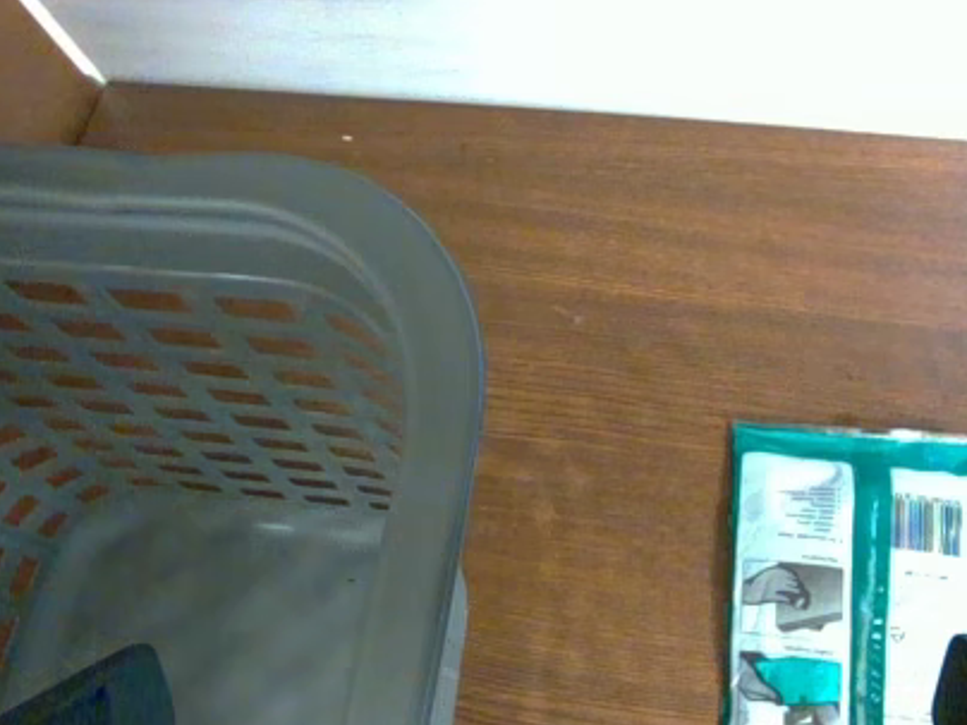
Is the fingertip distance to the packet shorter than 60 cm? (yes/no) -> Yes
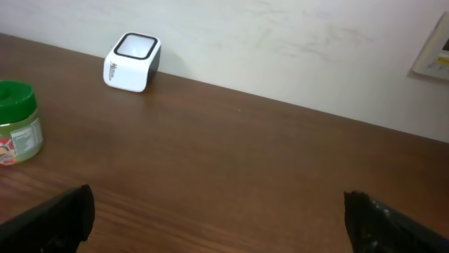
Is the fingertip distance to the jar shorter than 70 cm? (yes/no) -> Yes
